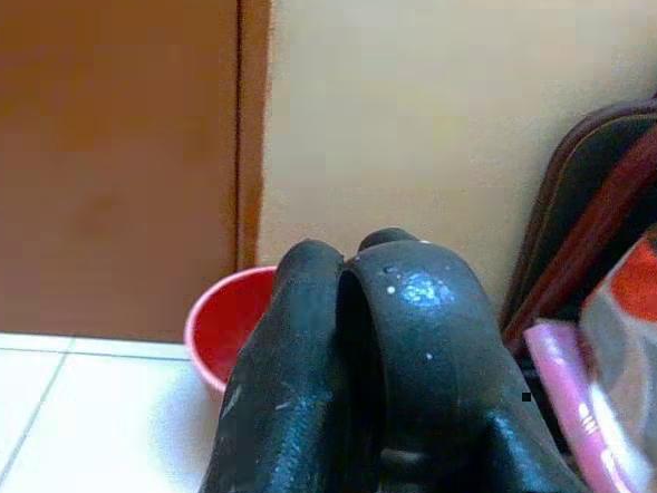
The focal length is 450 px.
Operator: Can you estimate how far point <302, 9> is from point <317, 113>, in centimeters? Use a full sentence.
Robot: The straight-line distance between point <317, 113> and point <302, 9> is 13.3cm.
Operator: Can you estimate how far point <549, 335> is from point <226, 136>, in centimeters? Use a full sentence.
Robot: The straight-line distance between point <226, 136> and point <549, 335> is 54.1cm.
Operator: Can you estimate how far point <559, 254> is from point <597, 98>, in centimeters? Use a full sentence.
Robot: The straight-line distance between point <597, 98> and point <559, 254> is 21.8cm.
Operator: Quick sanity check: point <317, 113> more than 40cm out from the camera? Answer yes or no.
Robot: Yes.
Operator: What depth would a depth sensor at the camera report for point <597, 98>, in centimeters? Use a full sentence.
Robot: Seen from the camera, point <597, 98> lies at a depth of 60.5cm.
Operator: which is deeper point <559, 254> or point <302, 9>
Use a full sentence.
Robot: When point <559, 254> and point <302, 9> are compared by camera distance, the farther is point <559, 254>.
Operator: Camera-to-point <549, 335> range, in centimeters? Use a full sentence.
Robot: Point <549, 335> sits 65.2cm from the camera.
